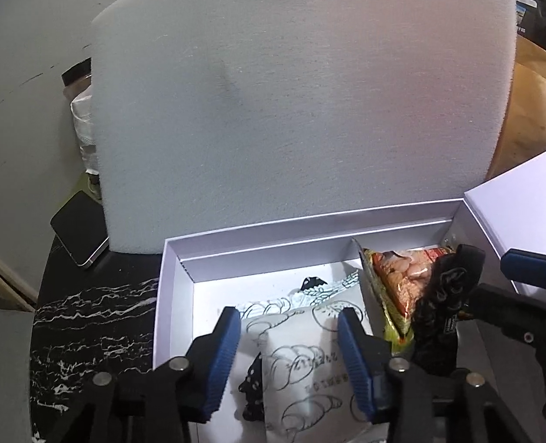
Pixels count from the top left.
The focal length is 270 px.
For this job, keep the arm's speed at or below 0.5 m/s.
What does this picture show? It shows black and blue gripper fingers around a white printed packet inside an open white box on a dark veined surface.
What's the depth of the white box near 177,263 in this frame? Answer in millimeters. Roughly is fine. 167 mm.
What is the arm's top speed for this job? 0.5 m/s
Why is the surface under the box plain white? It isn't; the surface is black with pale veins.
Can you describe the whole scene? An open white box sits on a black surface with pale veins, holding a white printed packet, a colorful snack-like packet and some black items. Black and blue gripper fingers reach in from the bottom and right. A large light grey panel stands behind the box, and a dark phone-like object lies to the left.
